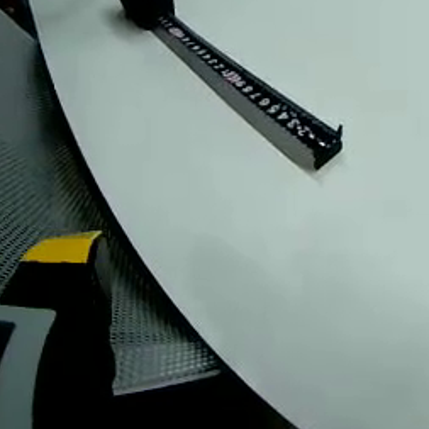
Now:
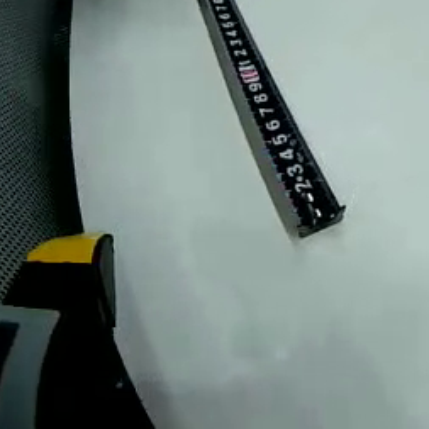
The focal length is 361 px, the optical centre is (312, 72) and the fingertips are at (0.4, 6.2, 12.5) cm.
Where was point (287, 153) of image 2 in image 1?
[283, 115]
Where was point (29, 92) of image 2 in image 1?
[32, 135]
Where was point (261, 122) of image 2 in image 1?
[255, 102]
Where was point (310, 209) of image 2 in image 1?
[315, 143]
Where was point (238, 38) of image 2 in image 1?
[213, 58]
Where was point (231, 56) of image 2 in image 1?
[213, 70]
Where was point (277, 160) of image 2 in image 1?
[277, 121]
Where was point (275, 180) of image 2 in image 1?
[279, 139]
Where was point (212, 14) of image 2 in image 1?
[184, 48]
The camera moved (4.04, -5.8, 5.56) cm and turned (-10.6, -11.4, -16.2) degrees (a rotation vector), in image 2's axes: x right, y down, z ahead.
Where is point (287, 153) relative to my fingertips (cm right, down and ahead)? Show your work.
In image 1: (283, 115)
Lens distortion: small
Corrected for the turn = (283, 115) rotated by (10.6, 11.4, 16.2) degrees = (353, 49)
Parallax in y = 49 - 153 = -104 px
Pixels from centre = 49 - 72 = -23 px
Depth = (focal length × move down - pixels from centre × move ahead) / parallax = (361 × (-5.8) - (-23) × 5.56) / (-104) = (-2093.8 - (-127.88)) / (-104) = -1965.92 / (-104) = 18.9 cm
Right of the camera = (x - centre x) × depth / focal length = (287 - 312) × 18.9 / 361 = -1.3 cm
Down from the camera = (y - centre y) × depth / focal length = (153 - 72) × 18.9 / 361 = 4.2 cm
Offset = (right, down, depth) - fingertips = (-1.3, 4.2, 18.9) - (0.4, 6.2, 12.5) = (-1.7, -2.0, 6.4) cm
Would closing now pinch that exact spot? no
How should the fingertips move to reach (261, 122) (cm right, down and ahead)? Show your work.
In image 1: (255, 102)
Lens distortion: small
Corrected for the turn = (255, 102) rotated by (10.6, 11.4, 16.2) degrees = (330, 29)
Parallax in y = 29 - 122 = -93 px
Pixels from centre = 29 - 72 = -43 px
Depth = (focal length × move down - pixels from centre × move ahead) / parallax = (361 × (-5.8) - (-43) × 5.56) / (-93) = (-2093.8 - (-239.08)) / (-93) = -1854.72 / (-93) = 19.9 cm
Right of the camera = (x - centre x) × depth / focal length = (261 - 312) × 19.9 / 361 = -2.8 cm
Down from the camera = (y - centre y) × depth / focal length = (122 - 72) × 19.9 / 361 = 2.8 cm
Offset = (right, down, depth) - fingertips = (-2.8, 2.8, 19.9) - (0.4, 6.2, 12.5) = (-3.2, -3.4, 7.4) cm
Would closing now pinch that exact spot? no
